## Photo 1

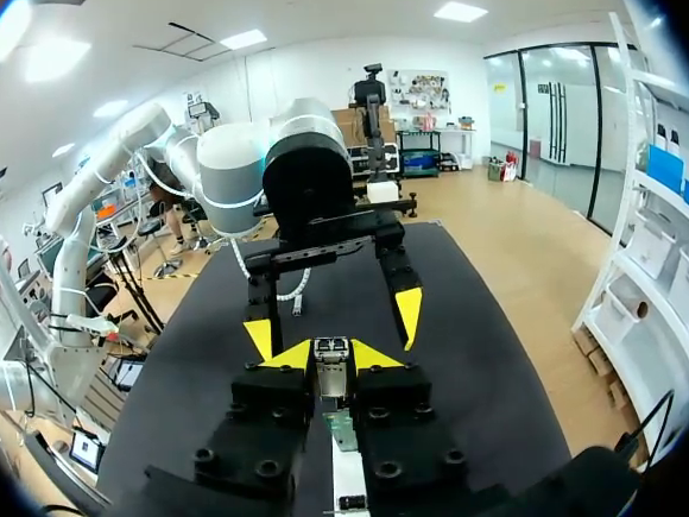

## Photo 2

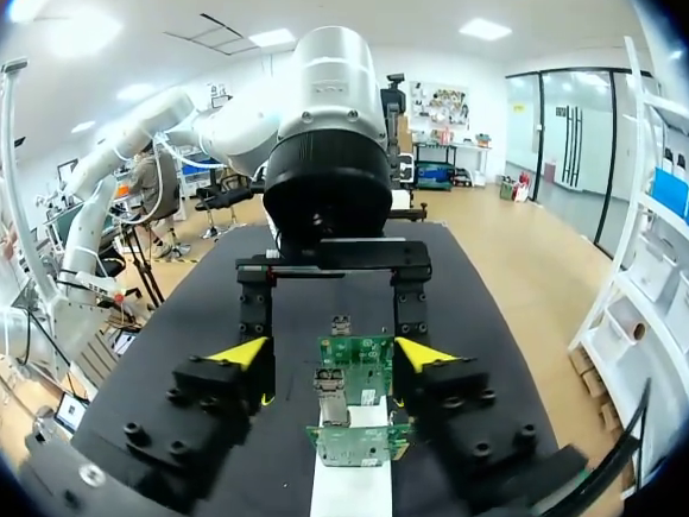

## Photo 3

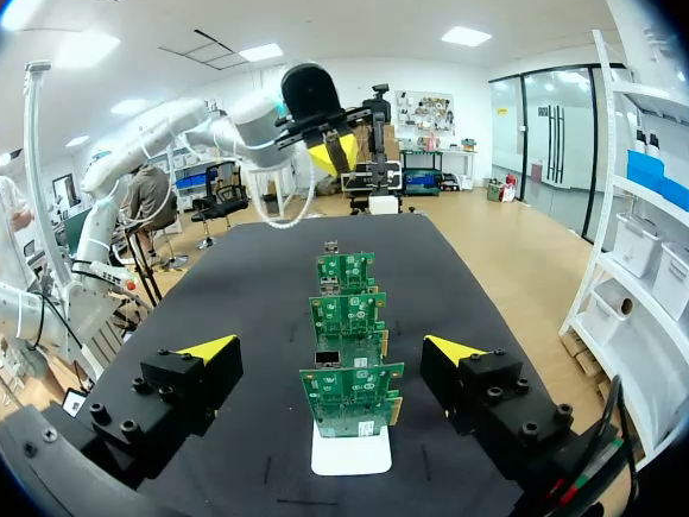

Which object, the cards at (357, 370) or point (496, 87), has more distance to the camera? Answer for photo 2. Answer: Point (496, 87)
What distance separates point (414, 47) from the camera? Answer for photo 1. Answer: 291 centimetres
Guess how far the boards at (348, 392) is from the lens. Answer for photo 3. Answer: 15 centimetres
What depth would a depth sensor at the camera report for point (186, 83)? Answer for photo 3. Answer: 318 centimetres
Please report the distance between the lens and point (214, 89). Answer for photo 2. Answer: 342 centimetres
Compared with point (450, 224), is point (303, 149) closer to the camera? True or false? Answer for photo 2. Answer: True
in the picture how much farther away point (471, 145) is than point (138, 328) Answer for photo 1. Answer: 235 centimetres
